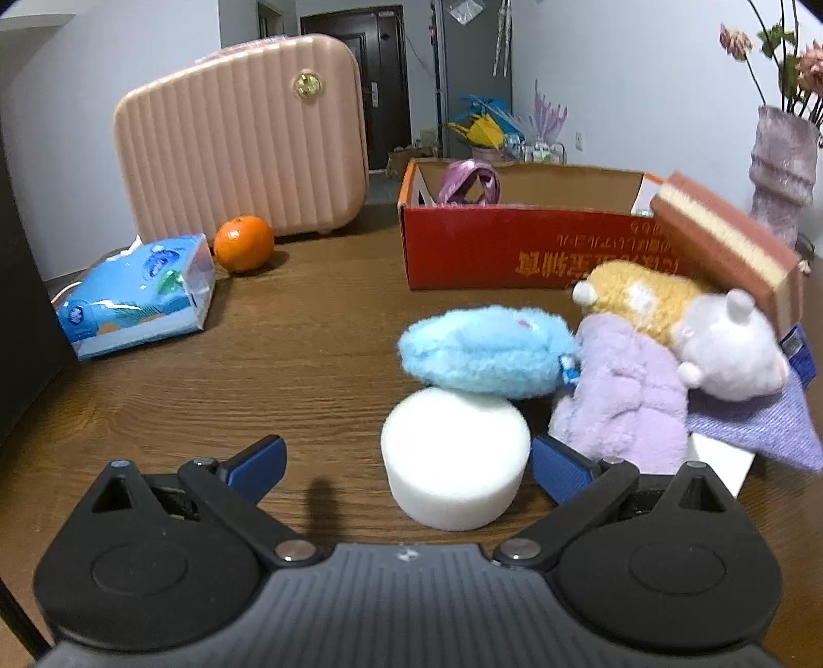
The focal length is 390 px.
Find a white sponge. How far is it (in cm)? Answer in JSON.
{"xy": [455, 450], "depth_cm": 14.0}
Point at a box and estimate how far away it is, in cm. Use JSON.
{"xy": [558, 221], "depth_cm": 26.2}
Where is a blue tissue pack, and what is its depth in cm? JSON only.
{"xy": [149, 293], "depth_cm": 24.6}
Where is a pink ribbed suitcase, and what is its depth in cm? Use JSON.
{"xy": [258, 128], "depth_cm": 33.7}
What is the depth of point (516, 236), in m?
0.272
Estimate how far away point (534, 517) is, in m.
0.146
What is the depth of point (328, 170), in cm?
37.4
